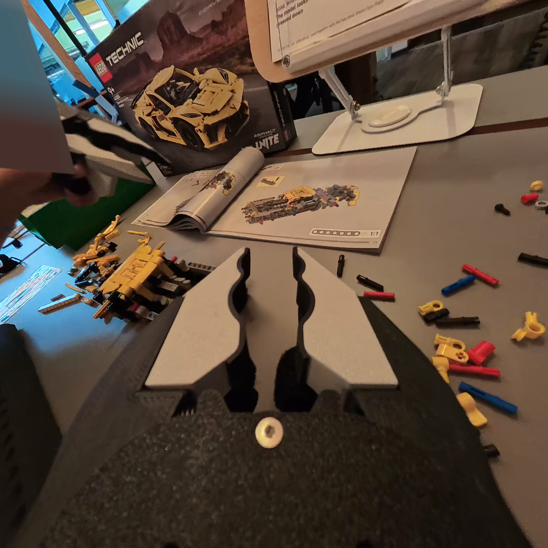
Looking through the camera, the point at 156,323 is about 8.2 centimetres away.
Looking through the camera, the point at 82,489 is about 4.2 centimetres away.
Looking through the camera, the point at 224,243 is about 33.0 centimetres away.
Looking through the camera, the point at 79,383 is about 25.7 centimetres away.
